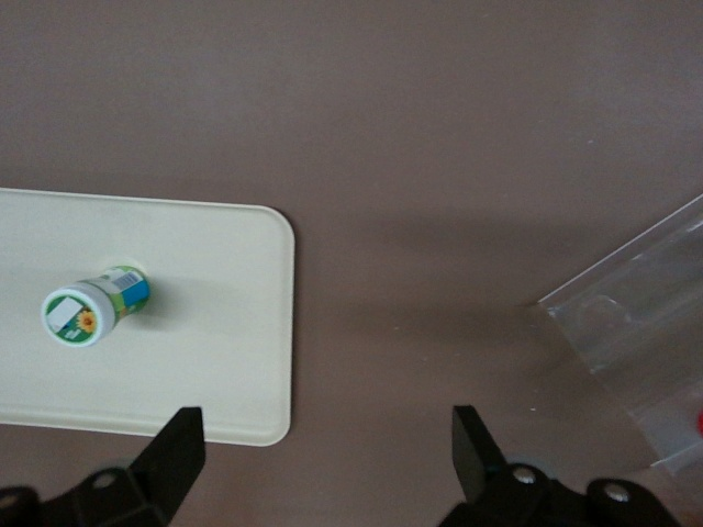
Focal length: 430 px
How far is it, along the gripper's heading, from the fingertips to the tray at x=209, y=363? Looks like 29.3 centimetres.
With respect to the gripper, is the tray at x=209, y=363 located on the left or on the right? Left.
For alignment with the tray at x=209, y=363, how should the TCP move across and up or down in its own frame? The gripper should go 15.2 centimetres left and 9.3 centimetres down.
